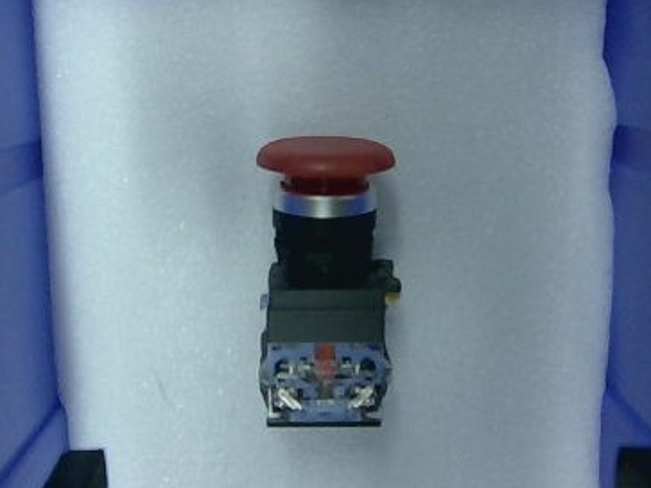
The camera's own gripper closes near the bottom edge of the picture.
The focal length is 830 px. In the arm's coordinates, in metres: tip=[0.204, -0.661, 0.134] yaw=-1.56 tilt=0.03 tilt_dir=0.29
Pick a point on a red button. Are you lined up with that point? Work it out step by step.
Red button: at (318, 164)
Spot straight below the gripper: (353, 356)
Error right in the image ≈ -0.008 m
Error up in the image ≈ 0.053 m
Image right, in the arm's axes = (cos(yaw), sin(yaw)) = (cos(-1.56), sin(-1.56)) = (0.011, -1.000)
Image up, in the arm's axes = (-sin(yaw), cos(yaw)) = (1.000, 0.011)
Move = error right × image right + error up × image up = -0.008 × (0.011, -1.000) + 0.053 × (1.000, 0.011) = (0.053, 0.009) m
Target = tip + move = (0.204, -0.661) + (0.053, 0.009) = (0.257, -0.652) m
Length of the move = √(0.053² + 0.009²) = 0.054 m
Lined up (within 0.02 m)? 0.054 ≥ 0.02, so no
